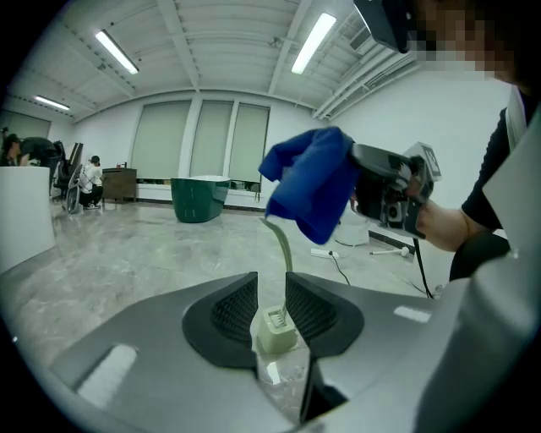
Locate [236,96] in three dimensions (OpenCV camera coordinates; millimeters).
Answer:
(-817, -2721, 2321)

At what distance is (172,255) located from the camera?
0.675m

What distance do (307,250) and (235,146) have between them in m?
2.632

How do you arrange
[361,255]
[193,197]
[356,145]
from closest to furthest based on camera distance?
[356,145], [361,255], [193,197]

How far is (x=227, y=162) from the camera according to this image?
258.3 cm

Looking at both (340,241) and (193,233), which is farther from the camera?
(340,241)

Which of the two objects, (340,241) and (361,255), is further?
(340,241)

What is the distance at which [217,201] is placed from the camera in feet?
5.671

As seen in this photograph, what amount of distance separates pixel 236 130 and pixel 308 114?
1.810 meters

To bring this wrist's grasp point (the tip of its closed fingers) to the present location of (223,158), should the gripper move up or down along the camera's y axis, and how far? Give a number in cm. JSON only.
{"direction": "up", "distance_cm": 126.8}

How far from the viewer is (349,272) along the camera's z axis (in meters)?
0.722

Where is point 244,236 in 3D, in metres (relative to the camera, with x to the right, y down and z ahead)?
(-0.260, 0.229, 1.229)

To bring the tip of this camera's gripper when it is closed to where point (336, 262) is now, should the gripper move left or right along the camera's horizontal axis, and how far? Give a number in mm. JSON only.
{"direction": "right", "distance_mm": 471}

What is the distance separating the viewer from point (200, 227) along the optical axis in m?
1.284

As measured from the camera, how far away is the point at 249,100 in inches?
94.09

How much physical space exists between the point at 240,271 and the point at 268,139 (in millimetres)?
2780

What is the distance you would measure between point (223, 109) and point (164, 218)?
271.4 cm

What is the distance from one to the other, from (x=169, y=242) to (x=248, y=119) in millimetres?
2957

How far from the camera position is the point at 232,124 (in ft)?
8.039

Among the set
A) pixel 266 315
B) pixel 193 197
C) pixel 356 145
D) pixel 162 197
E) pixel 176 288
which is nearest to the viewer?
pixel 356 145

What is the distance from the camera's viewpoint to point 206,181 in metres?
1.317

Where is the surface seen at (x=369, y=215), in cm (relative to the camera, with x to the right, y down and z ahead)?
(16.4, 0.4, 18.2)

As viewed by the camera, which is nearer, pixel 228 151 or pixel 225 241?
pixel 225 241

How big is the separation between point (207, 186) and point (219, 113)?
2.310m

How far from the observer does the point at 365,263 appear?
84.6 centimetres

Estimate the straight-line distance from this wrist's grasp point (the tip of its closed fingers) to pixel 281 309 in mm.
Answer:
319

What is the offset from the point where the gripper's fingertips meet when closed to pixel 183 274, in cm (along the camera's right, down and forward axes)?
(-46.1, 26.3, 43.5)
